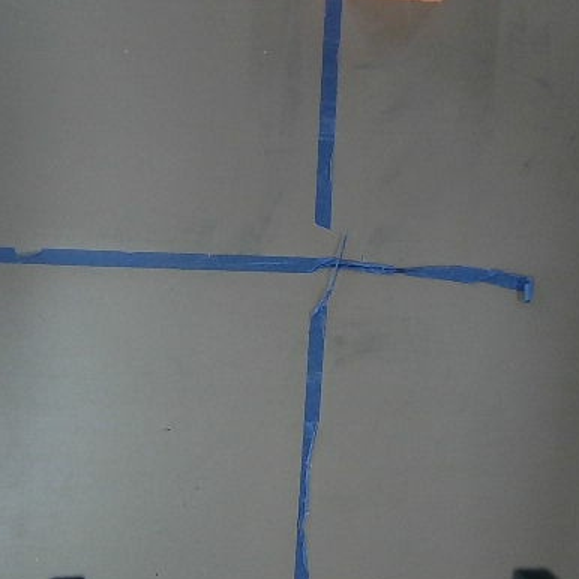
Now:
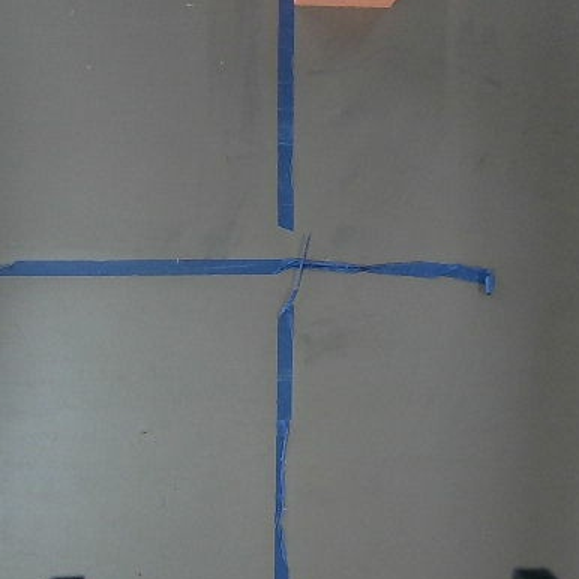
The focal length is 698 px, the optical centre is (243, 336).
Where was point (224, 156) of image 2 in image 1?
[262, 149]
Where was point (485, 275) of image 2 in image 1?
[524, 282]
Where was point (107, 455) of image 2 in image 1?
[128, 451]
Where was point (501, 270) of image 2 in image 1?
[541, 278]
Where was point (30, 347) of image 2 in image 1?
[54, 338]
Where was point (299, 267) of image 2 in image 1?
[334, 267]
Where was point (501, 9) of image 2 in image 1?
[555, 9]
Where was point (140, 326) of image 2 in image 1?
[168, 320]
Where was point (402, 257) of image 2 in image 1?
[440, 260]
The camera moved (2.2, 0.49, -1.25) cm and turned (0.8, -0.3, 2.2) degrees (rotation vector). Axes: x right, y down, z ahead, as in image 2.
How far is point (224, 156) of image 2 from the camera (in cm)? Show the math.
Same point in image 1: (262, 149)
Lens distortion: small
Without the rotation = (262, 149) rotated by (-0.8, 0.3, -2.2) degrees = (259, 159)
Parallax in x = 259 - 224 = 35 px
Pixels from centre = 259 - 243 = 16 px
Depth = (focal length × move right - pixels from centre × move ahead) / parallax = (698 × 2.2 - 16 × (-1.25)) / 35 = (1535.6 - (-20)) / 35 = 1555.6 / 35 = 44.4 cm
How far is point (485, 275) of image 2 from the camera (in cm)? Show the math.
Same point in image 1: (524, 282)
Lens distortion: small
Without the rotation = (524, 282) rotated by (-0.8, 0.3, -2.2) degrees = (526, 281)
Parallax in x = 526 - 485 = 41 px
Pixels from centre = 526 - 243 = 283 px
Depth = (focal length × move right - pixels from centre × move ahead) / parallax = (698 × 2.2 - 283 × (-1.25)) / 41 = (1535.6 - (-353.75)) / 41 = 1889.35 / 41 = 46.1 cm
